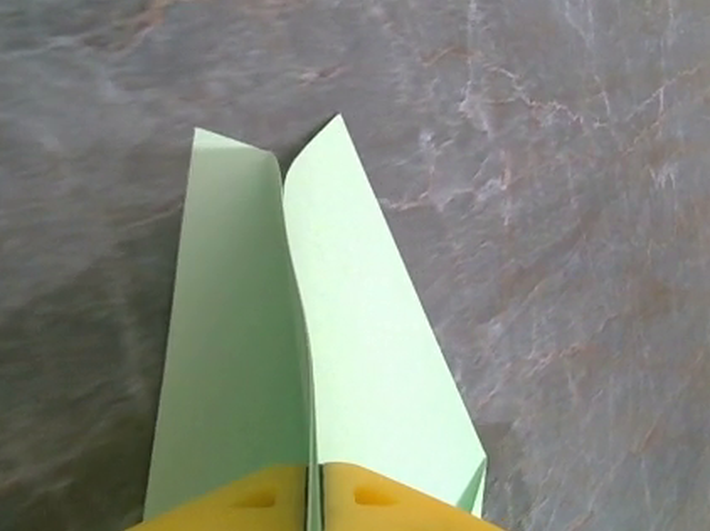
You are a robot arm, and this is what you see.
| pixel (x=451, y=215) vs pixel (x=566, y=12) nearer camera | pixel (x=451, y=215) |
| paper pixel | (x=229, y=353) |
